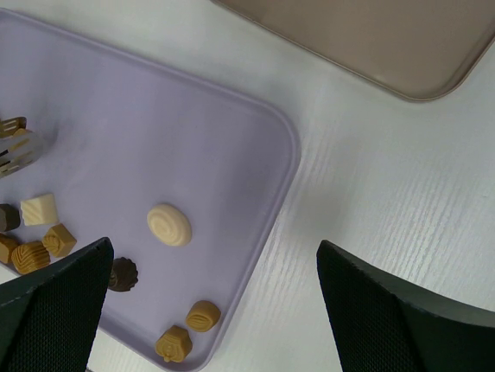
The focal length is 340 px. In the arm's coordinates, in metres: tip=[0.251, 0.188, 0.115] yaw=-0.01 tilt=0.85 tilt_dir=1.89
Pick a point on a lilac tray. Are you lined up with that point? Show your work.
Lilac tray: at (142, 134)
Going straight down, the gripper lands at: (263, 221)
Offset right in the image ≈ -0.097 m
Offset up in the image ≈ 0.064 m
Image right, in the arm's axes = (cos(yaw), sin(yaw)) = (cos(-0.01), sin(-0.01)) = (1.000, -0.010)
Image up, in the arm's axes = (-sin(yaw), cos(yaw)) = (0.010, 1.000)
Move = offset right × image right + offset up × image up = -0.097 × (1.000, -0.010) + 0.064 × (0.010, 1.000) = (-0.096, 0.065) m
Goal = tip + move = (0.251, 0.188) + (-0.096, 0.065) = (0.155, 0.253) m
Length of the move = √((-0.096)² + 0.065²) = 0.116 m
Lined up (within 0.02 m)? 0.116 ≥ 0.02, so no
